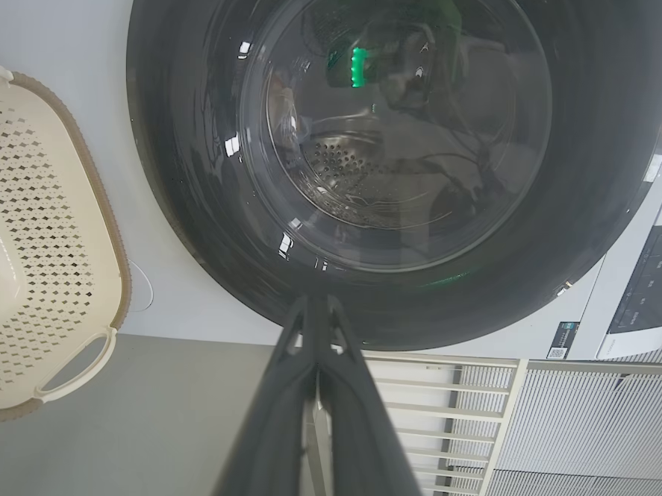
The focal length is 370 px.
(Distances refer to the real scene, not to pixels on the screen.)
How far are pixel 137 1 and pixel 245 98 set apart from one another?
4.50 inches

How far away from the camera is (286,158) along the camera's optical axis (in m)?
0.393

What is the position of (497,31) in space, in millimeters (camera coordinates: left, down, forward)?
(-137, -178, 294)

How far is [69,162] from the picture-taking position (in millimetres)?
385

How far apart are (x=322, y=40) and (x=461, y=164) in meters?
0.177

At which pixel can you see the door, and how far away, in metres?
(595, 168), 0.300 metres

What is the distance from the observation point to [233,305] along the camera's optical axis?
494mm

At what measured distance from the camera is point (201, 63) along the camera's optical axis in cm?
30.7

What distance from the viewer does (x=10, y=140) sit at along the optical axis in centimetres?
37.0

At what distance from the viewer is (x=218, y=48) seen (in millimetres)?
305

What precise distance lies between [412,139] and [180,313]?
391 mm

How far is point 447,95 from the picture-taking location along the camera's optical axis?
33.6 centimetres

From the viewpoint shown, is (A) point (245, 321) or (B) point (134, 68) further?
(A) point (245, 321)

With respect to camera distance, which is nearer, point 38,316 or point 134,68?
point 134,68

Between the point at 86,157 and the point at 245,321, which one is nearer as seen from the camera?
the point at 86,157

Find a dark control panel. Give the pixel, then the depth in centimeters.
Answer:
(659, 275), 38.0 centimeters

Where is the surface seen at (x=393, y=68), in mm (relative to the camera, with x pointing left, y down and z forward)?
(-59, -167, 337)

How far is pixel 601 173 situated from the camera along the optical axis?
0.298 metres

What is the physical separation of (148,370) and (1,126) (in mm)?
475
